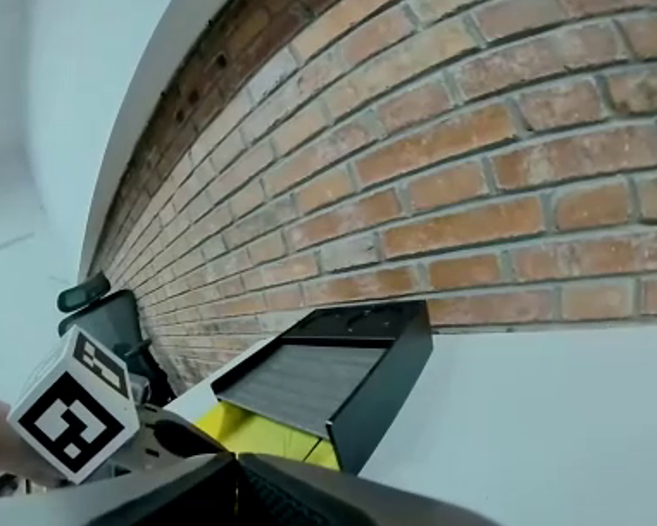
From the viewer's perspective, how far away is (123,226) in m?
0.968

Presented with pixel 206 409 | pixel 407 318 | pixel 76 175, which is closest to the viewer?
pixel 407 318

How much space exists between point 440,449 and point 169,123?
0.853 meters

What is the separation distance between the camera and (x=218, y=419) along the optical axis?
27.9cm

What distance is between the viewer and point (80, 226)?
96.3 centimetres

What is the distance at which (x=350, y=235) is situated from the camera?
1.525 feet

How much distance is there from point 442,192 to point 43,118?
183.8 centimetres

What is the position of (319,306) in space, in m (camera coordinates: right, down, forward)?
(-0.016, 0.087, 0.537)

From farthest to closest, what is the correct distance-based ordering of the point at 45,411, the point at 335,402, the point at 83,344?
1. the point at 335,402
2. the point at 83,344
3. the point at 45,411

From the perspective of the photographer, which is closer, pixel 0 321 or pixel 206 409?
pixel 206 409

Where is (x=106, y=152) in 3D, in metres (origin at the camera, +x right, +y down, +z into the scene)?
(-0.602, -0.363, 0.571)

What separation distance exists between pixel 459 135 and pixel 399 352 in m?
0.284

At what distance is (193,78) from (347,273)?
0.558 metres

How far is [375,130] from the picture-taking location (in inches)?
15.52

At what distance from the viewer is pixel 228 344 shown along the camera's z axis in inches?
30.39

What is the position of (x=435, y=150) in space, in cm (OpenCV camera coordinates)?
(14.8, -15.2, 36.4)

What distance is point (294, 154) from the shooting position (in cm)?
46.9

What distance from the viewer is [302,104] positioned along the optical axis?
1.415 feet

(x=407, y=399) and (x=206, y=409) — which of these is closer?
(x=407, y=399)

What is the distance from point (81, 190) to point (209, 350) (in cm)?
87.6

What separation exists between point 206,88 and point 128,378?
2.020ft

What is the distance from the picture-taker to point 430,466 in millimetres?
192
